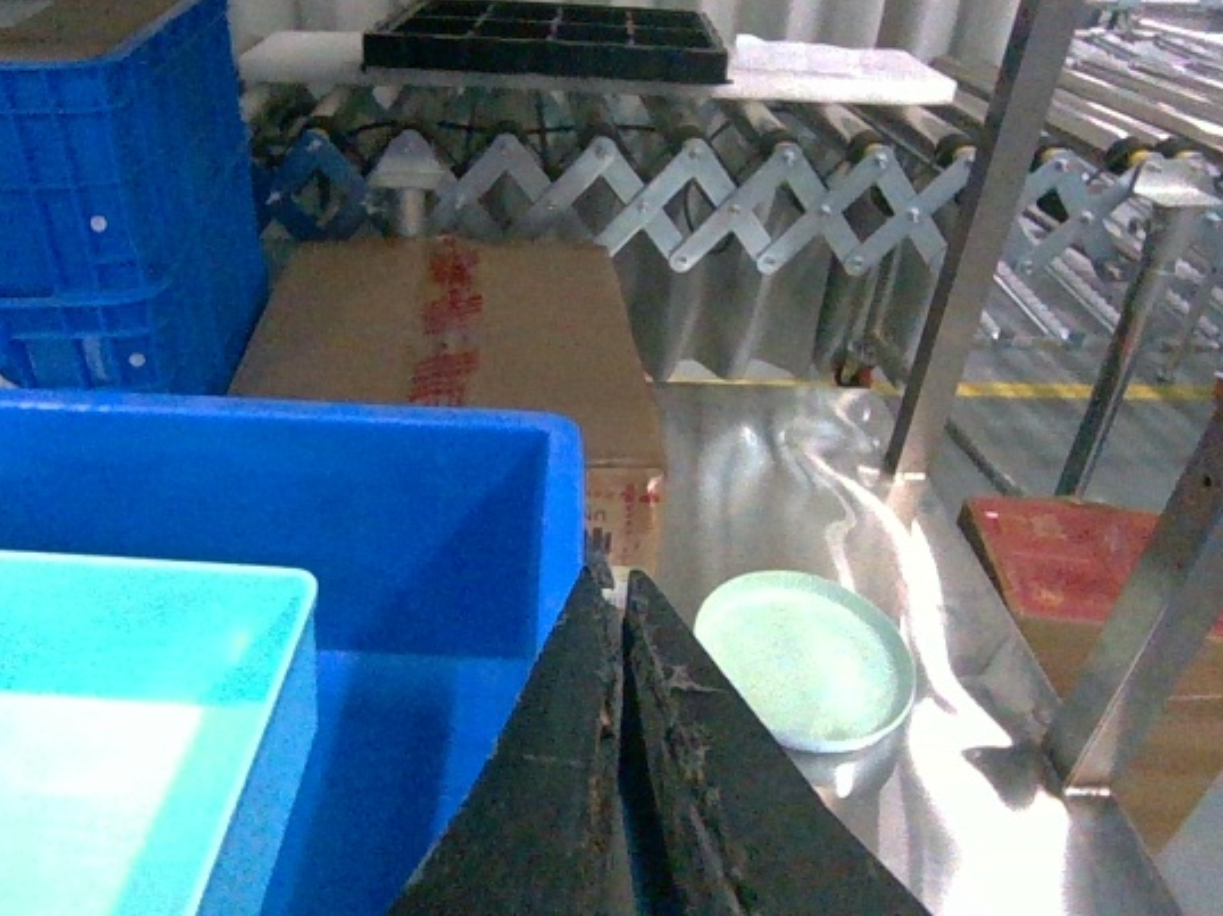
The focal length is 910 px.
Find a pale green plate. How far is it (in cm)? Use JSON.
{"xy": [803, 660], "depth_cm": 78.2}
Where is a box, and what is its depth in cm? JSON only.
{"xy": [14, 737], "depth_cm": 49.0}
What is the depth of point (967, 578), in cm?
86.9
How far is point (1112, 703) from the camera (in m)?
0.636
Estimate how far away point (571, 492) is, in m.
0.425
